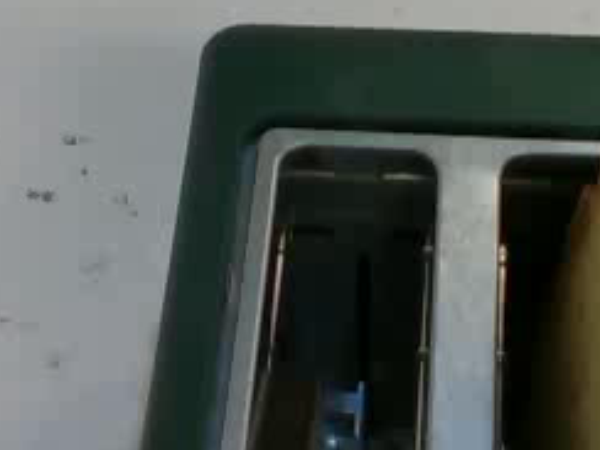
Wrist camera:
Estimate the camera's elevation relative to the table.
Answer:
The lens's height over the table is 440 millimeters.
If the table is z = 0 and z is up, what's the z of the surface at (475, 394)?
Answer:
Relative to the table, the height of the surface at (475, 394) is 168 millimeters.
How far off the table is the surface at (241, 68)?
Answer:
Relative to the table, the height of the surface at (241, 68) is 167 millimeters.
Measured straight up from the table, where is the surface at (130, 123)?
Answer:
The surface at (130, 123) is 0 millimeters above the table.
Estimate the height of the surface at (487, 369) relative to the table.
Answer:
Measured up from the table, the surface at (487, 369) is at 168 millimeters.
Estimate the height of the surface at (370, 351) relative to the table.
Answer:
The surface at (370, 351) is 87 millimeters above the table.
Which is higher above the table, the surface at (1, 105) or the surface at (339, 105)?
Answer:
Of the surface at (1, 105) and the surface at (339, 105), the surface at (339, 105) is higher.
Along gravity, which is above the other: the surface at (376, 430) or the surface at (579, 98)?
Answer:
Of the surface at (376, 430) and the surface at (579, 98), the surface at (579, 98) is higher.
